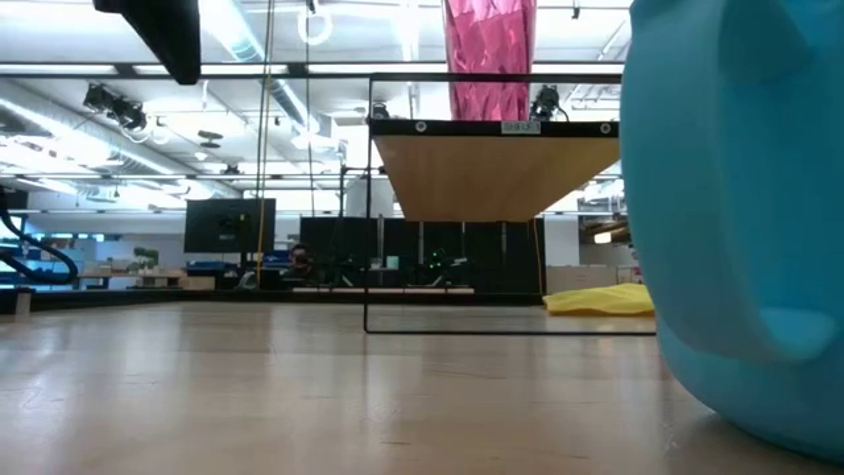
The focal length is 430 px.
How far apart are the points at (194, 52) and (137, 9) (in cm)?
4.4
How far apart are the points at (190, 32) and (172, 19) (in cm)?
1.1
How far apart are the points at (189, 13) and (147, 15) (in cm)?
2.2
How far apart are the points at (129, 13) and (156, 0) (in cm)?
3.5
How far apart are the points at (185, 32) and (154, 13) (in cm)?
1.6
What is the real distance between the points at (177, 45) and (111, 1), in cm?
12.1
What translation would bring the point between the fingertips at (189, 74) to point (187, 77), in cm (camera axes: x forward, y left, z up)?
0.4, 0.3, 0.0
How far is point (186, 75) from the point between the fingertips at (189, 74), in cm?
0.6
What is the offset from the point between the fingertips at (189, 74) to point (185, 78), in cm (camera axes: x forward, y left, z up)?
0.4, 0.4, -0.1
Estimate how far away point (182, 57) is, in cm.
25.6
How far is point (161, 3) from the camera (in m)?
0.24
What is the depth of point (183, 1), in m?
0.25
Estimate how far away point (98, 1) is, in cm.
29.9
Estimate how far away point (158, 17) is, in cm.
24.4
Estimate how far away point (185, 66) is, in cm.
25.8
